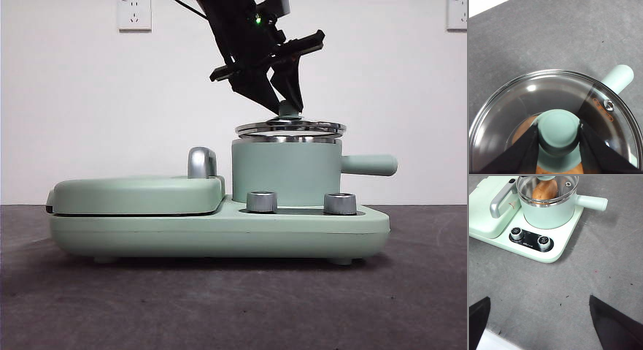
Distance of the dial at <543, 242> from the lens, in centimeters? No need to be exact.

42 cm

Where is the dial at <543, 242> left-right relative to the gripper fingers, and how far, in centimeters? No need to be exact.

1 cm right

